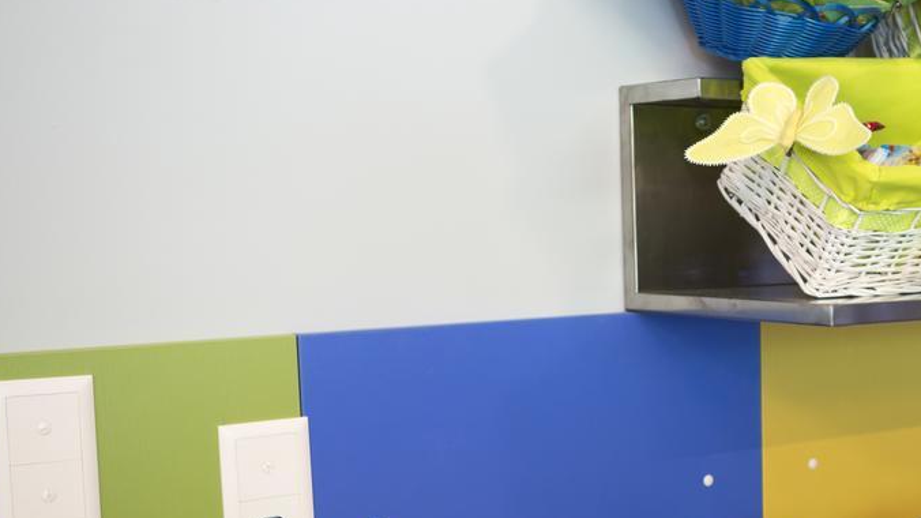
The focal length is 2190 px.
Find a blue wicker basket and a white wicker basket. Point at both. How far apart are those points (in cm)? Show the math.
Blue wicker basket: pixel (770, 22), depth ~ 207.8 cm
White wicker basket: pixel (875, 240), depth ~ 198.8 cm
Difference across the image ~ 23.4 cm
Depth difference = 207.8 - 198.8 = 9.0 cm
Total distance = sqrt(difference across the image**2 + depth difference**2) = sqrt(23.4**2 + 9.0**2) = 25.1 cm
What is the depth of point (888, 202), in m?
1.940
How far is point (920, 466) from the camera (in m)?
2.478
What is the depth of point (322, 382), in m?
2.003
